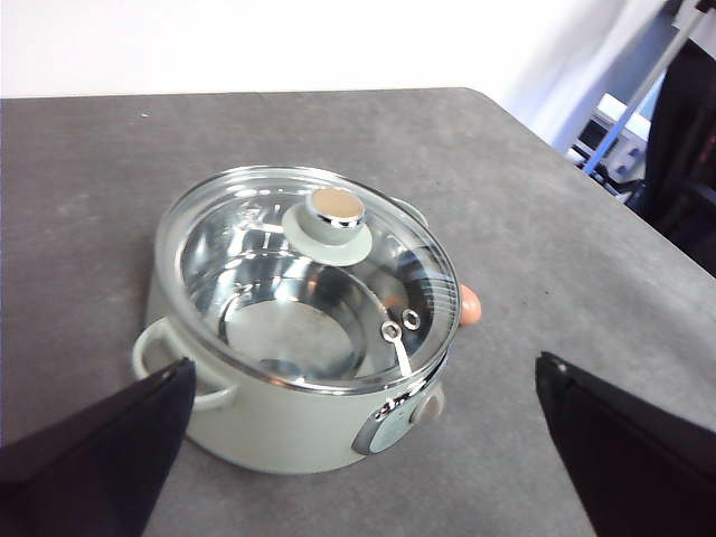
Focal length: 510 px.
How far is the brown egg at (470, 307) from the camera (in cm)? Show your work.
Real size ≈ 4.0 cm
Edges: (470, 289), (470, 323)
Apparent size = 323 − 289 = 34 px
Distance from the camera = focal length × real size / apparent size = 510 × 4.0 / 34 = 60.0 cm
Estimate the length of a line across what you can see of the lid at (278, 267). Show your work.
Real size ≈ 23.3 cm
Edges: (163, 219), (450, 340)
Apparent size = √((450 − 163)² + (340 − 219)²) = 311 px
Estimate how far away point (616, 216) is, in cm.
92.2
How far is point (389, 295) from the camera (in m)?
0.483
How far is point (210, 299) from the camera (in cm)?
42.9
